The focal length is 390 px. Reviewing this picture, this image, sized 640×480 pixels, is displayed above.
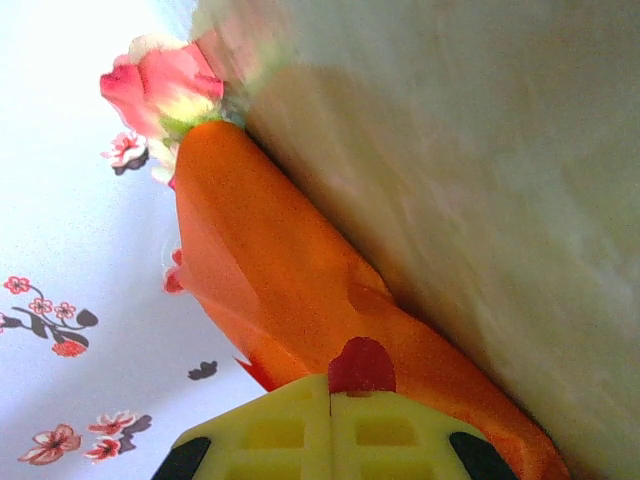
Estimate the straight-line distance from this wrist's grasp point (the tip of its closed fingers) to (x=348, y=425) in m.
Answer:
0.03

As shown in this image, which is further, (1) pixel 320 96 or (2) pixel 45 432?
(2) pixel 45 432

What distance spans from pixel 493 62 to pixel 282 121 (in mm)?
136

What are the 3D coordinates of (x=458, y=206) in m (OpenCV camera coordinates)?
(0.031, -0.008, 0.089)

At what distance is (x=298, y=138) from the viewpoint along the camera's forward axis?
174 mm

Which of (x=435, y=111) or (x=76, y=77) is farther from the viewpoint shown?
(x=76, y=77)

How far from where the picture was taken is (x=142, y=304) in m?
0.46

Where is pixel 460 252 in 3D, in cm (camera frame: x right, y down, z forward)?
(3.7, 0.3, 10.4)

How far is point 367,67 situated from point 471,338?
0.11m

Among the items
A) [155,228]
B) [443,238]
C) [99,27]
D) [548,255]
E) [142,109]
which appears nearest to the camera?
[548,255]

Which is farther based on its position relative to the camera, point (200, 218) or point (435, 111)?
point (200, 218)

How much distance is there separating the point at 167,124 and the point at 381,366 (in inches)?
8.17

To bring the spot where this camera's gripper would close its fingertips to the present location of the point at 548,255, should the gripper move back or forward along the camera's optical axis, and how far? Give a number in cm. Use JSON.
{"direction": "back", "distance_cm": 2.2}

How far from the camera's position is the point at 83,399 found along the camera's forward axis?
484 millimetres

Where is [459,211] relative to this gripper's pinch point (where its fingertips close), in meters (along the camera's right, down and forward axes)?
(0.030, -0.043, -0.003)

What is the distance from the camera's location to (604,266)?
0.06 m

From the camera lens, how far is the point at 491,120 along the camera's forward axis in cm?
6.2

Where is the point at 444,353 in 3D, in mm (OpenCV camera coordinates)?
(49, 46, 157)

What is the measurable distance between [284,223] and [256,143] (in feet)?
0.39

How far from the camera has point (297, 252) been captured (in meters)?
0.18

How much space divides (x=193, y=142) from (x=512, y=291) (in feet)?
0.61

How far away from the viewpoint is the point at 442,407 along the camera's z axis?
0.14m

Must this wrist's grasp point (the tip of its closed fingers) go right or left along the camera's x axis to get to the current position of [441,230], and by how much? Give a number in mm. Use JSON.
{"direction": "right", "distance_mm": 31}

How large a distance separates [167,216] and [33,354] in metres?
0.22

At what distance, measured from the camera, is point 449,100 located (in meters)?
0.07

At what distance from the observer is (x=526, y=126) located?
5.6 cm

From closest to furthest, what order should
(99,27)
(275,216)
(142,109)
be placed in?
(275,216), (142,109), (99,27)
